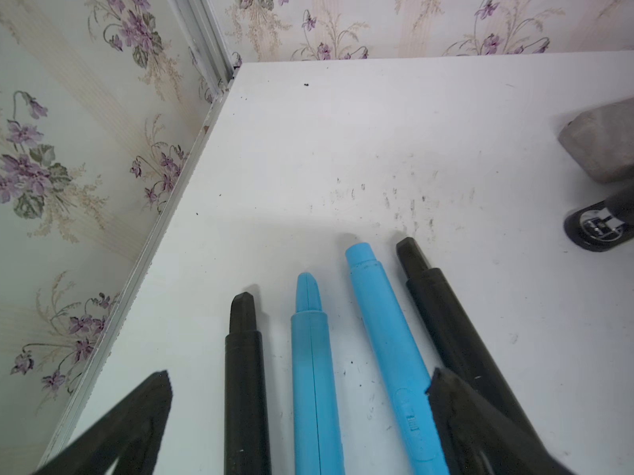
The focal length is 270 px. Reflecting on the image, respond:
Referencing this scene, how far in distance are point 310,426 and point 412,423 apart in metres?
0.068

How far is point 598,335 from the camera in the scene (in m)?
0.218

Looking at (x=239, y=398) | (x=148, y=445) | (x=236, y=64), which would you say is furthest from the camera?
(x=236, y=64)

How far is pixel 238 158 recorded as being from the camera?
346 mm

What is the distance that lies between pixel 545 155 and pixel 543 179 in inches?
1.20

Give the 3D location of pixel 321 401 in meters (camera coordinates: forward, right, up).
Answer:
(0.192, 0.002, -0.109)

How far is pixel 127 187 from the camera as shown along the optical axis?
0.332 meters

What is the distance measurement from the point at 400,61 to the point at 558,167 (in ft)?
0.772

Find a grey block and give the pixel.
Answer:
(625, 135)

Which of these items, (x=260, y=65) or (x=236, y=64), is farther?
(x=236, y=64)

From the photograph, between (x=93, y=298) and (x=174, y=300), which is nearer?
(x=174, y=300)

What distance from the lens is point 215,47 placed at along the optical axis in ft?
1.407

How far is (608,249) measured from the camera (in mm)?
242

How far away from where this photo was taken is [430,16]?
36.8 centimetres

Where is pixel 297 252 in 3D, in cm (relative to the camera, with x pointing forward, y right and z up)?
(27.9, -2.1, -1.5)

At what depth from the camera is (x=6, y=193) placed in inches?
8.65

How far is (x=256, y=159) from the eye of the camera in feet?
1.120

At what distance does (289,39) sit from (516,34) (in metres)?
0.316
